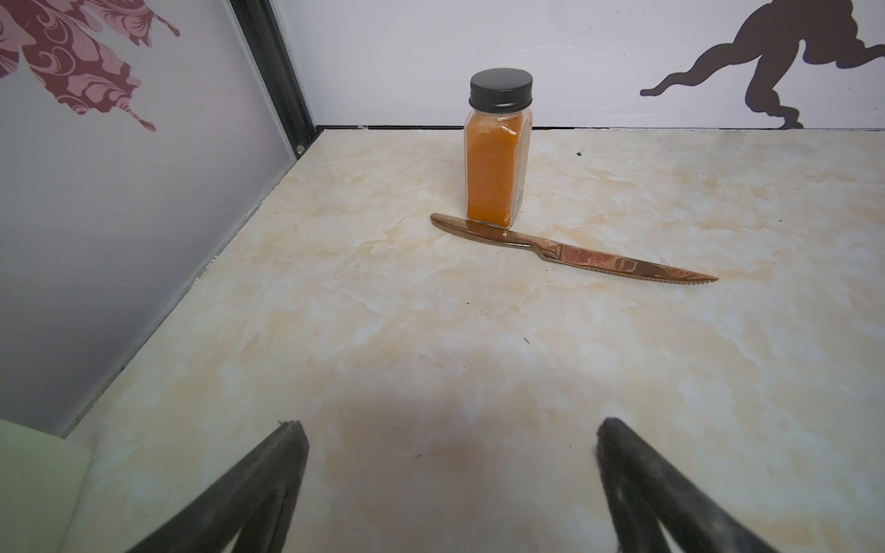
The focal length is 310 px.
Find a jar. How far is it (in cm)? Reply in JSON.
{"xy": [499, 120], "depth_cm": 21.0}
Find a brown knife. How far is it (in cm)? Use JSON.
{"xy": [554, 252], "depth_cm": 24.3}
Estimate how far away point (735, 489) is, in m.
0.143
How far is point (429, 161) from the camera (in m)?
0.349
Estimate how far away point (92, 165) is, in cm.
23.4
